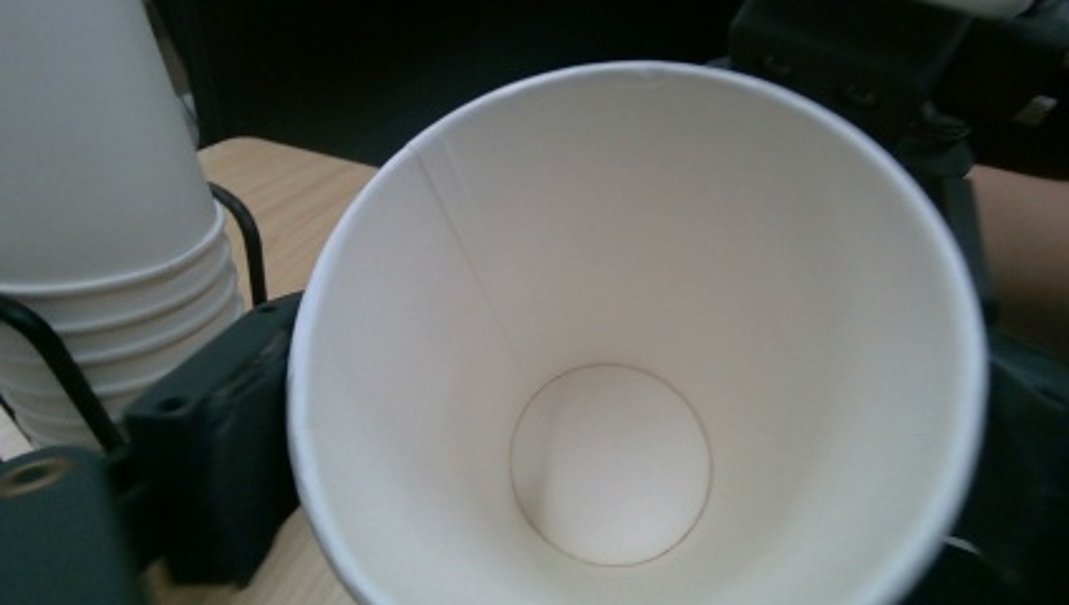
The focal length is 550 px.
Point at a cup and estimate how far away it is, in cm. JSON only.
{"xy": [631, 379], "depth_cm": 12.7}
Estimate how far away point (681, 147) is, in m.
0.085
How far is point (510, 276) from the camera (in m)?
0.101
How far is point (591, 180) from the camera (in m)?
0.091
